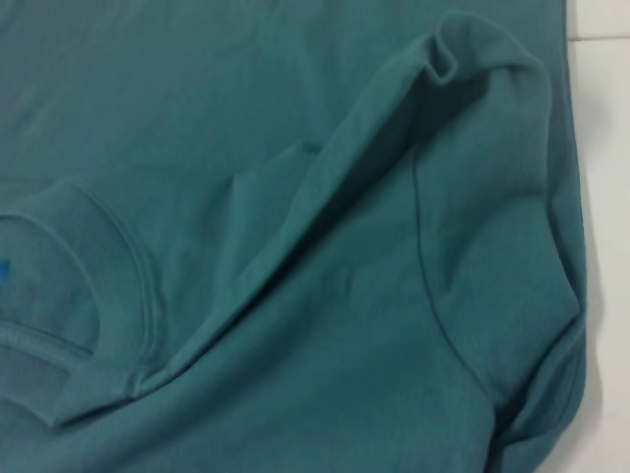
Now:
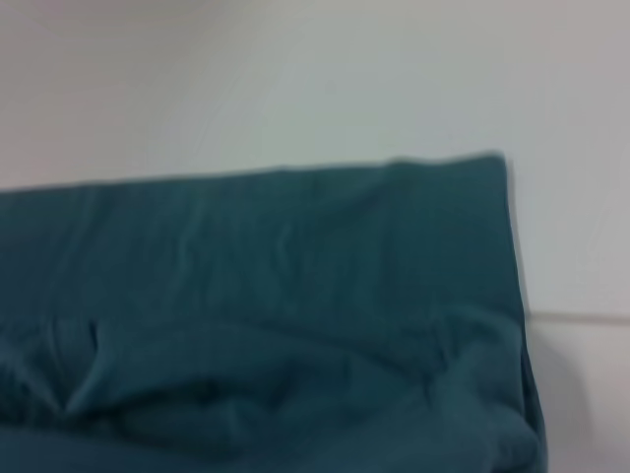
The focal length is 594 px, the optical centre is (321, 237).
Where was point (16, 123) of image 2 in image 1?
out of view
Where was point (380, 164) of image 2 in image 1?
out of view
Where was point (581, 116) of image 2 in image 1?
out of view
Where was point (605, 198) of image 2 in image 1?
out of view
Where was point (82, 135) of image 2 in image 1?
out of view
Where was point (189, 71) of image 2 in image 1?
out of view
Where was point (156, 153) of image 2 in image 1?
out of view
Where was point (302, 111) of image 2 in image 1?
out of view
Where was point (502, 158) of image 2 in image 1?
out of view
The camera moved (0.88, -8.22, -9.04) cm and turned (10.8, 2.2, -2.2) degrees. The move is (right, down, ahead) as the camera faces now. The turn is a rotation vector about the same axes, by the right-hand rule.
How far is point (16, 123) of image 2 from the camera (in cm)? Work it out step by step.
In image 1: out of view, so can't triangulate
Estimated depth ≈ 63.8 cm
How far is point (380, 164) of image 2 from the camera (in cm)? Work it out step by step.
In image 1: out of view, so can't triangulate
Estimated depth ≈ 49.6 cm
